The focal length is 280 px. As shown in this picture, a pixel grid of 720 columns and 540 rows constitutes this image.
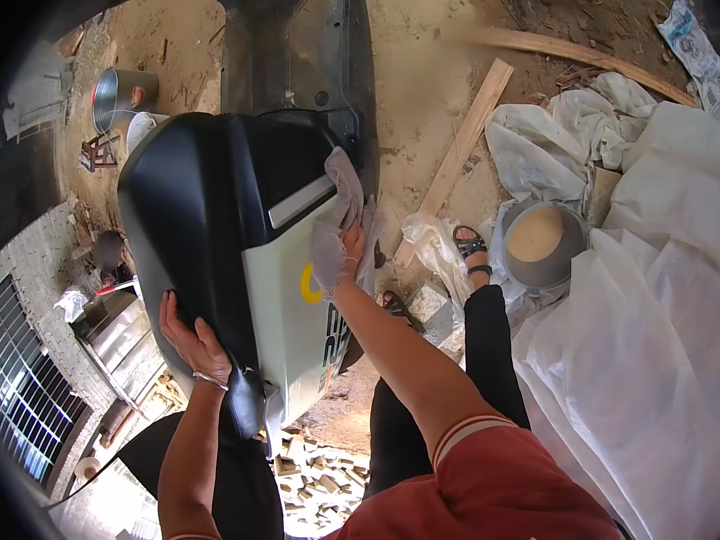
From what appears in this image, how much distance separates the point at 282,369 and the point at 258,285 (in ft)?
0.525

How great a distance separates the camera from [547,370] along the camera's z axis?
1.855ft

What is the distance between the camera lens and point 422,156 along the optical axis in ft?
2.677

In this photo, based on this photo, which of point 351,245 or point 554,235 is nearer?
point 351,245

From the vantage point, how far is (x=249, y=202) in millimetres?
371

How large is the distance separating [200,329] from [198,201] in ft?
0.579

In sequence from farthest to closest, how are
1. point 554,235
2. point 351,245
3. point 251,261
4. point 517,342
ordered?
1. point 517,342
2. point 554,235
3. point 351,245
4. point 251,261

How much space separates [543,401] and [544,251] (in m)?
0.507

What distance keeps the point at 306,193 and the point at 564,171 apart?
2.521 feet

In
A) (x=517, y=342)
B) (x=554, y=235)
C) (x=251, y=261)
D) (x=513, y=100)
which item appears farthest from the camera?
(x=517, y=342)

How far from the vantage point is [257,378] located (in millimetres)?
432

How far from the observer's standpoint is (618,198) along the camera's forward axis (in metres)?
0.501

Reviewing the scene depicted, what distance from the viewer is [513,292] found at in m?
0.912

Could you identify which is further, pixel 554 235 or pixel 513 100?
pixel 554 235

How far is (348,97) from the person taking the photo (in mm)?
468

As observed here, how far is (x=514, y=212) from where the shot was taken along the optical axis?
807 mm

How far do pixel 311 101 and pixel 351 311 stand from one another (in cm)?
43.4

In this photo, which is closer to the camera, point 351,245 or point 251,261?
point 251,261

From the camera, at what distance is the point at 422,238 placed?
871 millimetres

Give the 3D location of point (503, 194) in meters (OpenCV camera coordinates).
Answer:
(0.468, -0.253, 0.798)

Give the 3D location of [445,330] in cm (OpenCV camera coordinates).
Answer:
(33.0, 23.5, 102.0)

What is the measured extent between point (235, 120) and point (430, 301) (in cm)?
87.8

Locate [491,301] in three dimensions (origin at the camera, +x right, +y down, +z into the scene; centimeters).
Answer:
(37.5, 8.8, 72.2)
